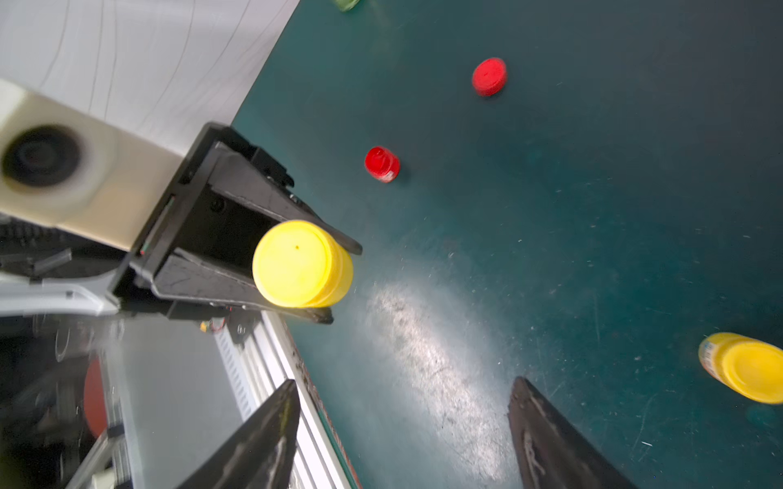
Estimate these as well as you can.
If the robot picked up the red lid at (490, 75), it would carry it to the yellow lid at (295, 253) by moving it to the left in the frame.
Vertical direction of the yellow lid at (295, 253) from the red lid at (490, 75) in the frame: down
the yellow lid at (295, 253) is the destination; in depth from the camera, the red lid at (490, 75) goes closer
